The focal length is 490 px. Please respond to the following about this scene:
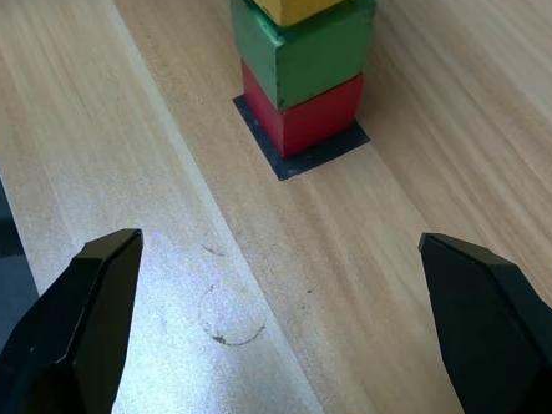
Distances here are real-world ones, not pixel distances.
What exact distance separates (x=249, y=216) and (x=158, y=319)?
0.063m

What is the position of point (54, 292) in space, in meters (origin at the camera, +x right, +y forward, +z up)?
(-0.042, 0.090, -0.016)

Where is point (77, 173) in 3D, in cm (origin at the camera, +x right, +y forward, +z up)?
(-9.9, 24.0, 1.7)

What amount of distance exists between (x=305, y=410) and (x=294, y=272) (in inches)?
2.28

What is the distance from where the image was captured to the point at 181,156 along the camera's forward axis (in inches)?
9.59

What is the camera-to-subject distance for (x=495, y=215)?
23.0cm

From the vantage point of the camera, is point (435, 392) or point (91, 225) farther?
point (91, 225)

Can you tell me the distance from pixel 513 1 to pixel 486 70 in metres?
0.051

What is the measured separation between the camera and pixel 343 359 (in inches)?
8.00

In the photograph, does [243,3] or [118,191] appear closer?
[243,3]

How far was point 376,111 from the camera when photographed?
0.254m

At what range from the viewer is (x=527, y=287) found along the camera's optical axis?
0.322 ft

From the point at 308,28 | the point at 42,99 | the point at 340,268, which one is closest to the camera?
the point at 308,28

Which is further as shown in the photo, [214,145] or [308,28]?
[214,145]

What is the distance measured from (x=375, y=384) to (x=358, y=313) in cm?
3.0

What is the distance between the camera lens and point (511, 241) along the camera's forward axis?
8.83 inches

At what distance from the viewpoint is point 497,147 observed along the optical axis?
9.62 inches

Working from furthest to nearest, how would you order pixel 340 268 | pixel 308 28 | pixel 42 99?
pixel 42 99, pixel 340 268, pixel 308 28

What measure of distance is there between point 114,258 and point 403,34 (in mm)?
226

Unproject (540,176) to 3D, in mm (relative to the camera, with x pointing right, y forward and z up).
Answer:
(123, 237, 14)

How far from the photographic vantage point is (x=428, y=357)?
0.668 ft

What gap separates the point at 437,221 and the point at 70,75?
206 mm

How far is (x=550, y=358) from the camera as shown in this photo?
0.267 ft
